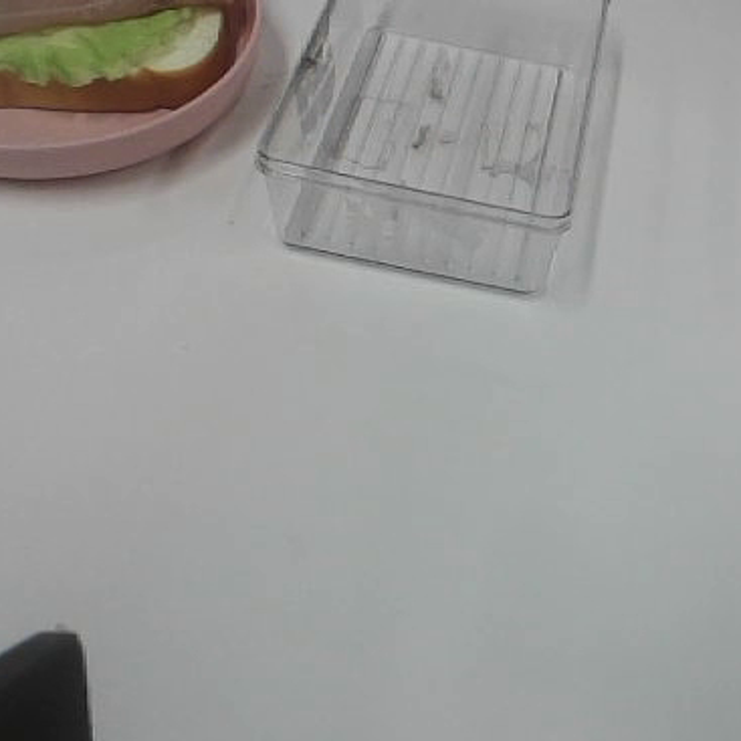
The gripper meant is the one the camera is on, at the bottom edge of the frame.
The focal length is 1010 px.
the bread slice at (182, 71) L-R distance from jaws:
12.8 cm to the left
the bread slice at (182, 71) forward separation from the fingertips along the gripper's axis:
40.5 cm
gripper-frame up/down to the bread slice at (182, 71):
6.7 cm up
